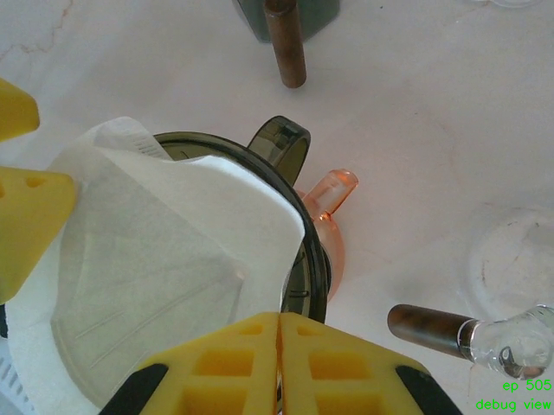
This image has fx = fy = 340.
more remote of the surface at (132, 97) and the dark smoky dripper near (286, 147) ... the surface at (132, 97)
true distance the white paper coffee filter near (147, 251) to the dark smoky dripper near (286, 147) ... 6 cm
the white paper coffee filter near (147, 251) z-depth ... 13 cm
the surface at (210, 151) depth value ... 12 cm
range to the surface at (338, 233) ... 26 cm
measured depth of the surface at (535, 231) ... 23 cm
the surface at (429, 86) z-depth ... 26 cm
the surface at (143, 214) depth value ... 12 cm
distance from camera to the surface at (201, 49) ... 30 cm
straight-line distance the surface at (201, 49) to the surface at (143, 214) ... 23 cm
